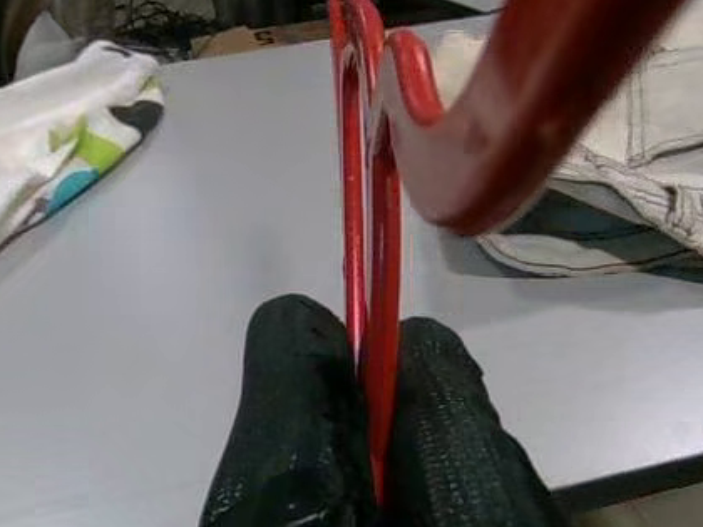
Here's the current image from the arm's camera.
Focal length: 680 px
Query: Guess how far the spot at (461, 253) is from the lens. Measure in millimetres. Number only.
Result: 358
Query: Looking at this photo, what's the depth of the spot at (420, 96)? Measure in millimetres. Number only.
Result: 67
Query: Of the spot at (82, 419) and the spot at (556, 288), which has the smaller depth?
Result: spot at (82, 419)
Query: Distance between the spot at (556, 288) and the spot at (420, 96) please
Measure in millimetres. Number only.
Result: 275
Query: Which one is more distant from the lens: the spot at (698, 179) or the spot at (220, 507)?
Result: spot at (698, 179)
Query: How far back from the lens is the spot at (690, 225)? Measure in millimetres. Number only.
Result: 313
